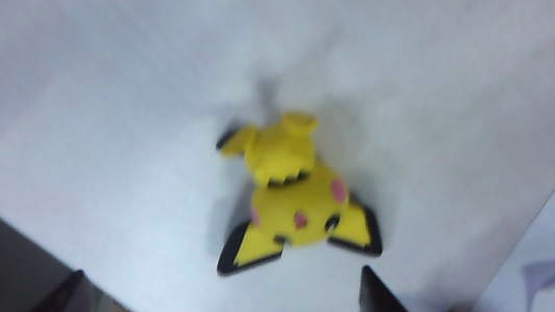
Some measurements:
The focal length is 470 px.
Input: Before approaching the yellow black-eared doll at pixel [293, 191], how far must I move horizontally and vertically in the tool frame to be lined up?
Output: To center the yellow black-eared doll at pixel [293, 191] on the tool axis, the gripper moves 0.6 in to the right and 1.0 in down.
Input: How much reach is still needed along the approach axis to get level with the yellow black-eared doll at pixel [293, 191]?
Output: Something like 2.0 in.
